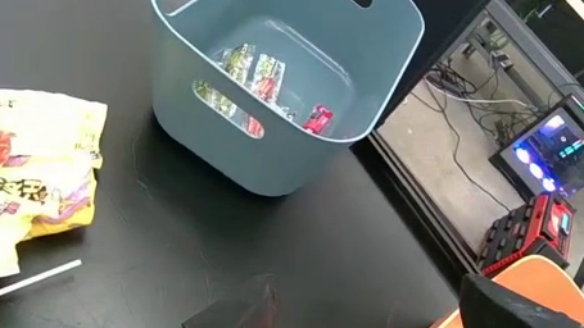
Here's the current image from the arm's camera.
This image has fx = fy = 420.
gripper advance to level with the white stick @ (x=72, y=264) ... 14.7 centimetres
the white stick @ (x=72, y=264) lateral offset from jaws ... 17.8 centimetres left
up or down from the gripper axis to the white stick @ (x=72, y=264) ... down
